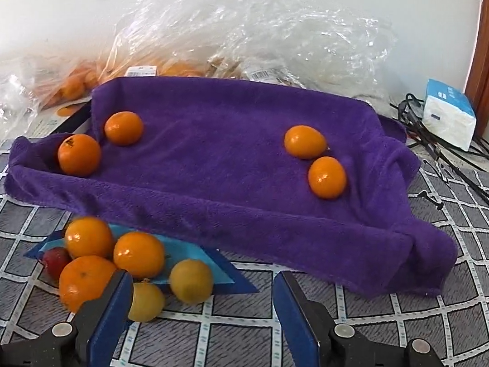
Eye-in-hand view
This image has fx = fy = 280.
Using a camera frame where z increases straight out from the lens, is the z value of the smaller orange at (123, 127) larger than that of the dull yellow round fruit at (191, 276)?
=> Yes
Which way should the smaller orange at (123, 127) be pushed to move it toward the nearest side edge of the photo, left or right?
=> Left
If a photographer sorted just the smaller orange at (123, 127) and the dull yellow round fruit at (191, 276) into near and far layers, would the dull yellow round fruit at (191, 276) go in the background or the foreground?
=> The foreground
